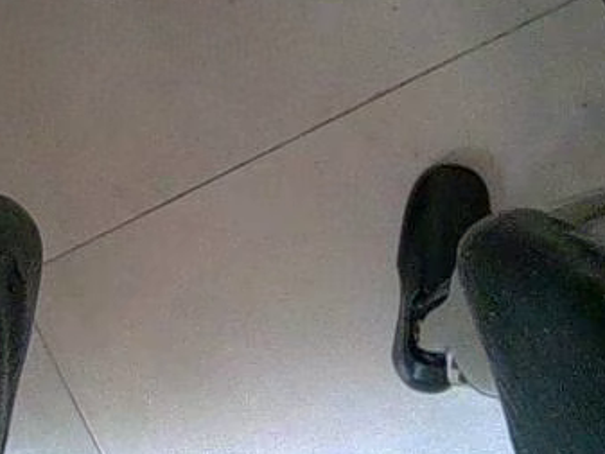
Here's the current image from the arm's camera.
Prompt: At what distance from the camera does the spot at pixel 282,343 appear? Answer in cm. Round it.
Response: 68 centimeters

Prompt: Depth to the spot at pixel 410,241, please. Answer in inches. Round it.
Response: 25 inches

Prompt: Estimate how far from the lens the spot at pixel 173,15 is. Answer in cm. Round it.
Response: 64 centimeters

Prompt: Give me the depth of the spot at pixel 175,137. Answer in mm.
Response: 653 millimeters

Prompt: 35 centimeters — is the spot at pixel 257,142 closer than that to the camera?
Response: no

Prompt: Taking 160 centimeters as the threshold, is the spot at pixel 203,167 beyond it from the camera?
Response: no

